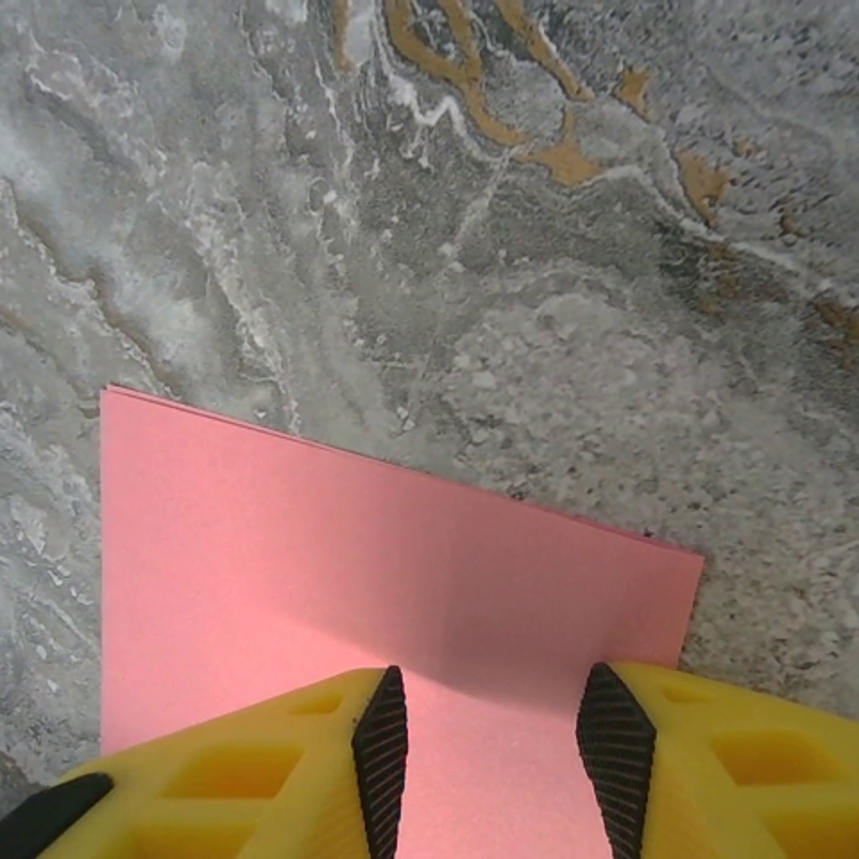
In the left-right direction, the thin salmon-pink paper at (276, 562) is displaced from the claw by 3.4cm to the left.
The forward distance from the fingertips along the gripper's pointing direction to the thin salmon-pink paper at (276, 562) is 1.8cm.
